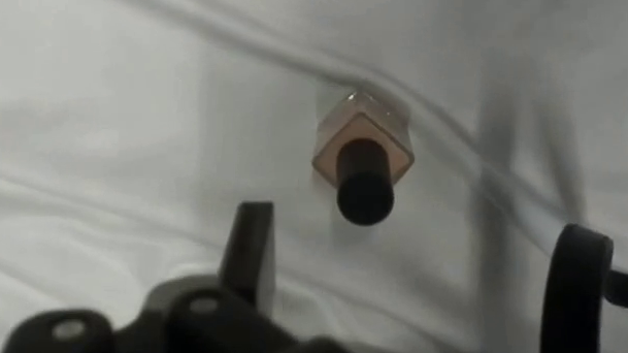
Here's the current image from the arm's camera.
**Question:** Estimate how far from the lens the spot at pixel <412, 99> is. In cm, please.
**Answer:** 29.5

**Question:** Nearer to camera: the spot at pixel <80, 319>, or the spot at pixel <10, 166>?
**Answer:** spot at pixel <80, 319>

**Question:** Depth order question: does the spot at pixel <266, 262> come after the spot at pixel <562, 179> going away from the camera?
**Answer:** No

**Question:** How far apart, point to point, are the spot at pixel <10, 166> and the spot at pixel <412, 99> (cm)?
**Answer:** 16.5

